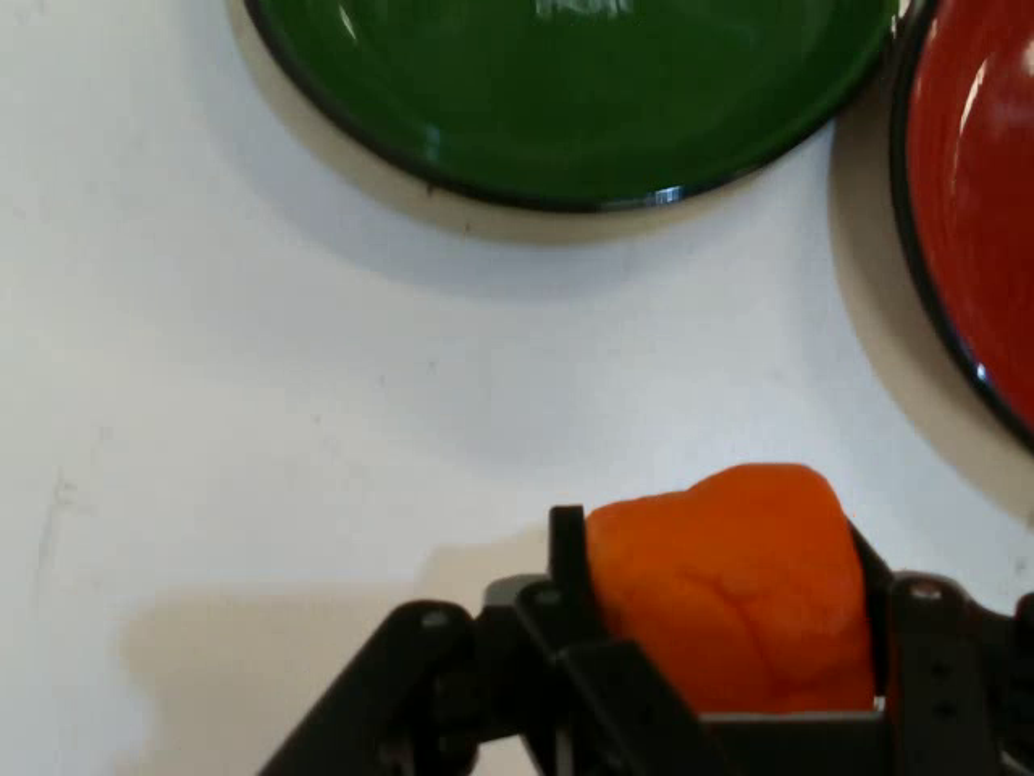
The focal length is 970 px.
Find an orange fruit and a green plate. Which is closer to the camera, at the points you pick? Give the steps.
Orange fruit: at (735, 587), depth ~ 14.2 cm
Green plate: at (566, 97), depth ~ 32.7 cm
Comparison: 14.2 < 32.7
Closer: orange fruit
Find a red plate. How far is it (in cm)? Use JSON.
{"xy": [970, 212], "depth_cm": 30.7}
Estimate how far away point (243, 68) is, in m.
0.335
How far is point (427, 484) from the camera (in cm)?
30.7
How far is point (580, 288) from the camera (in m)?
0.320
